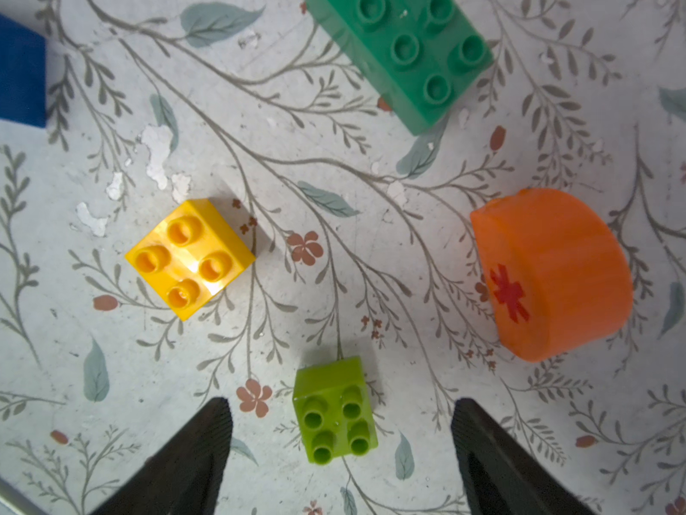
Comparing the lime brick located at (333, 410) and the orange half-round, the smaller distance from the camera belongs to the orange half-round.
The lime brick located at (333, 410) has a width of 31 mm.
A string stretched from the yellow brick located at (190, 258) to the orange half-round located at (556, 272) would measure 131 mm.
